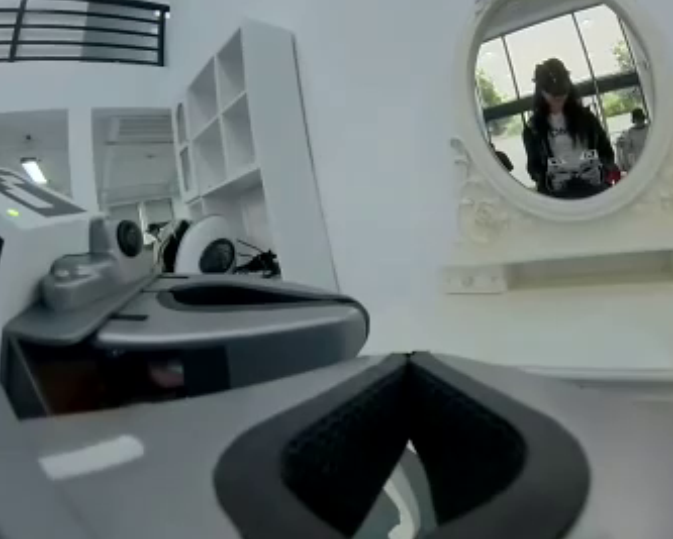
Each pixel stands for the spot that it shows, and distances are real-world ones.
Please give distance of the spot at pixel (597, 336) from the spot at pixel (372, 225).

79.8 cm

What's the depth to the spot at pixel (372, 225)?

108.7 cm

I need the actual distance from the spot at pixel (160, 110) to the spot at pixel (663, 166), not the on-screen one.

372.0 cm

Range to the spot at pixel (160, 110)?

274.2 cm

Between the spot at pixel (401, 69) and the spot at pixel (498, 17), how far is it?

34.0 cm

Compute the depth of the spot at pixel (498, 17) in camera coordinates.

53.2 cm

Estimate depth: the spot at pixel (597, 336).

41.4 cm

